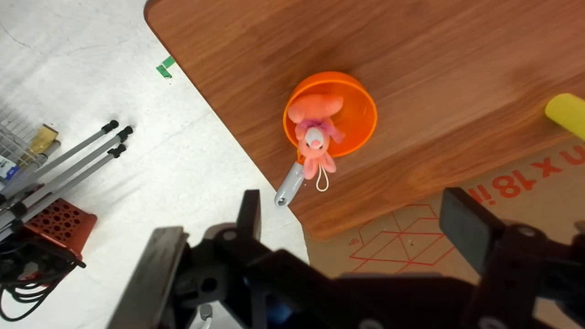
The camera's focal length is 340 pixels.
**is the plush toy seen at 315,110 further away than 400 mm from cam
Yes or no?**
No.

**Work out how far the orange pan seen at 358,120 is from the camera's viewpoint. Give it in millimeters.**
323 mm.

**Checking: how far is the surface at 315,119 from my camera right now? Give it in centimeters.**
30.6 cm.

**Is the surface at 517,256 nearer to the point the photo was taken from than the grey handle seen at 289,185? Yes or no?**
Yes.

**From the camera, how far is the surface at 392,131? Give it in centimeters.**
35.6 cm.

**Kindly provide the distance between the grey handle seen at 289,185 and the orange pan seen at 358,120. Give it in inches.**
3.9 in.

